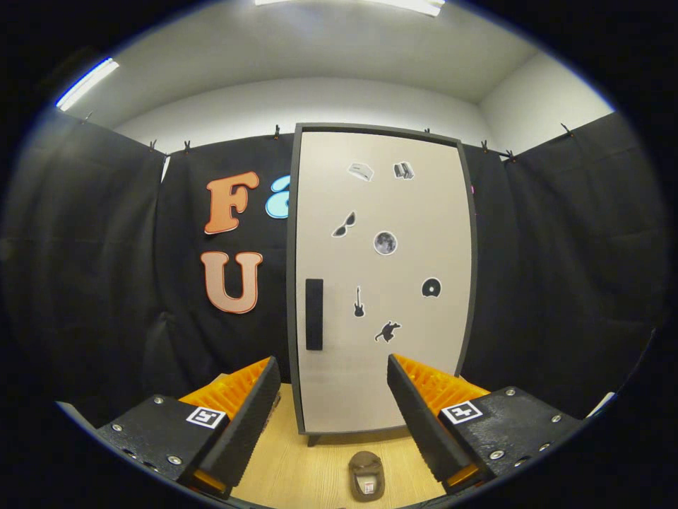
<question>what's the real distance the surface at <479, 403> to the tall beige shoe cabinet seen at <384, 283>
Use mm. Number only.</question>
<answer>333</answer>
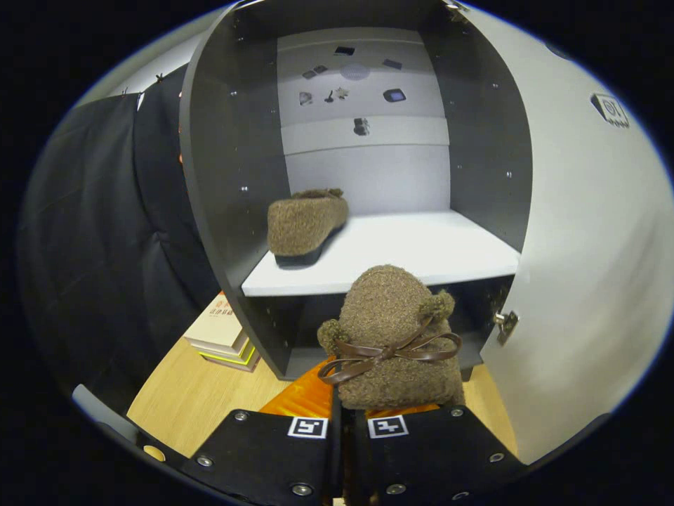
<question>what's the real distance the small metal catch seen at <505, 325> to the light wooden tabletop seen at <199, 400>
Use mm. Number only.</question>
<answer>605</answer>
